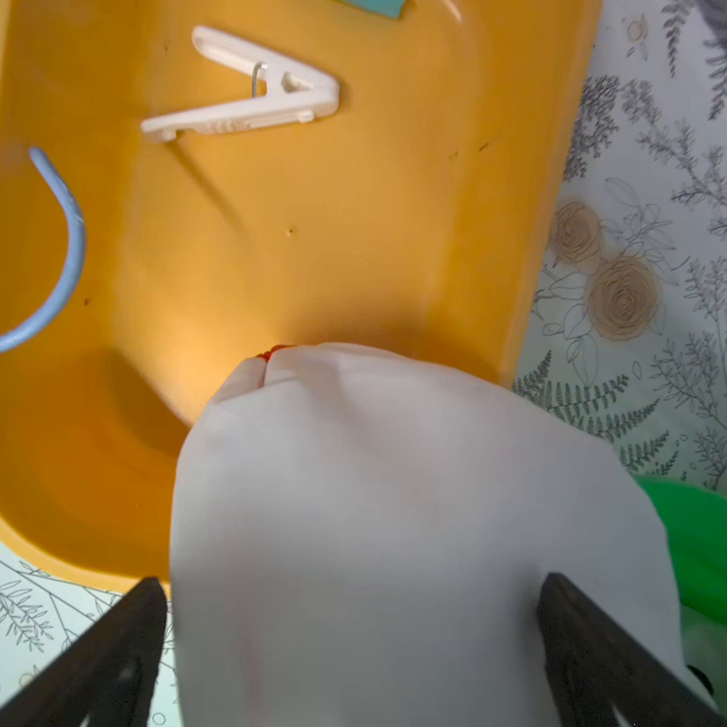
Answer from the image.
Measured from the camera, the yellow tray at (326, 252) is 18.6 cm away.
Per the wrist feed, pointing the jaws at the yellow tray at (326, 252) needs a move up.
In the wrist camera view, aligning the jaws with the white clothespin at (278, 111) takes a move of 3.0 cm left and 10.1 cm up.
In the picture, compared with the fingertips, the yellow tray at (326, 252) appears higher.
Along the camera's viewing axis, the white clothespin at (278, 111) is 17.0 cm out.
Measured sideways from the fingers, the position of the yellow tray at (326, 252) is 1.1 cm left.
